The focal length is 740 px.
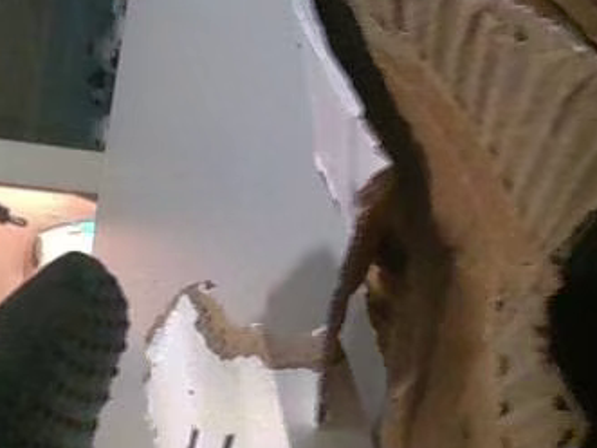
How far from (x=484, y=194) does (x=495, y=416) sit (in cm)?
2.3

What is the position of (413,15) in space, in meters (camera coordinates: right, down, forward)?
(0.013, -0.023, 0.082)

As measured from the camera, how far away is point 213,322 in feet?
0.511

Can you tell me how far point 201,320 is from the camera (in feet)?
0.513

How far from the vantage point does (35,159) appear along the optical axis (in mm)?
930

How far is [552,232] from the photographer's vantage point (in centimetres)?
7.4

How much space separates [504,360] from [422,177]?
25mm

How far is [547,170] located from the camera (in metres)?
0.076

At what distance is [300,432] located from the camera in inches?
4.95

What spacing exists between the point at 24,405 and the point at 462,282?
0.048 metres

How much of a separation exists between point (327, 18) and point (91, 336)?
0.155ft

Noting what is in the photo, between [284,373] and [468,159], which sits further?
[284,373]

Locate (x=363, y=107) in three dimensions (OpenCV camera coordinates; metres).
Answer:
(0.008, -0.014, 0.086)

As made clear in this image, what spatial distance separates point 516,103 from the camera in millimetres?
80

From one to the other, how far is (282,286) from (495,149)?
0.418 feet

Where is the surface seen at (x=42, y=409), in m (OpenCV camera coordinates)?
(-0.026, 0.019, 0.074)

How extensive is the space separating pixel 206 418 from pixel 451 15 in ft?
0.330

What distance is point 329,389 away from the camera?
0.409ft

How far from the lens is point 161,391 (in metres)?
0.174
